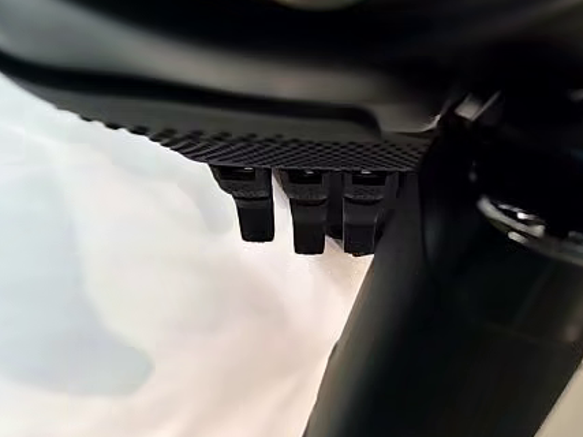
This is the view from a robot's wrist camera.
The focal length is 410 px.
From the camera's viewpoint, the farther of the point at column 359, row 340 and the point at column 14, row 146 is the point at column 14, row 146.
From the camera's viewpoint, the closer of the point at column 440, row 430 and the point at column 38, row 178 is the point at column 440, row 430.
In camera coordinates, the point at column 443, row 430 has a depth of 2.2 inches.
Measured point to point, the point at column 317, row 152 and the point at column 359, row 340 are 1.4 inches apart.
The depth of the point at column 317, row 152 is 3.2 inches.
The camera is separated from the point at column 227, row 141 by 3.0 inches.
